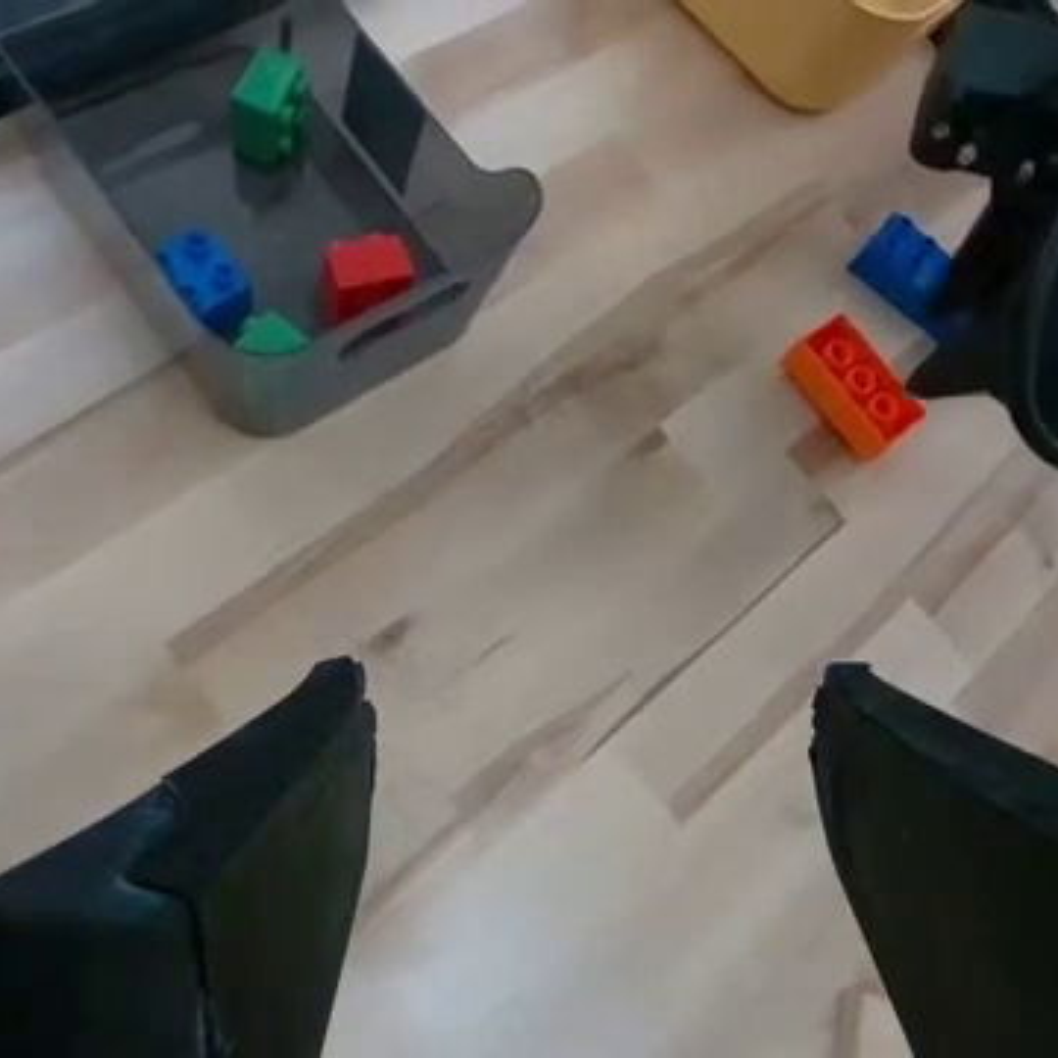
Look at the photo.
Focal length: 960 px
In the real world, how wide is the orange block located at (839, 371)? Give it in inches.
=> Around 1.5 in
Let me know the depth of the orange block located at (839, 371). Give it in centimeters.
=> Around 44.1 cm
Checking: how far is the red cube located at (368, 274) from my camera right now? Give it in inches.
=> Around 14.9 in
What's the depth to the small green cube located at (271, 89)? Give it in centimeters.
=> Around 39.2 cm
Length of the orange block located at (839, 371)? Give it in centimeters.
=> Around 6.1 cm
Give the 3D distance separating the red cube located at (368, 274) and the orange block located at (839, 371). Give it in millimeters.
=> Around 219 mm
